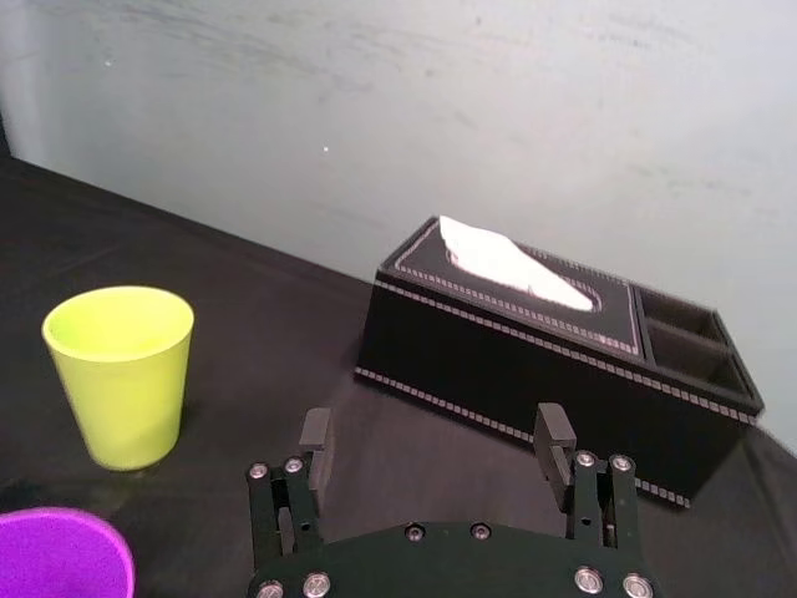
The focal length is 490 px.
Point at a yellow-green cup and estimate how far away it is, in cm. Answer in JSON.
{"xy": [120, 375], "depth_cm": 21.8}
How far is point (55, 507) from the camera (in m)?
0.235
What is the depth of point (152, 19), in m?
0.725
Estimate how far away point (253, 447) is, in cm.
29.1
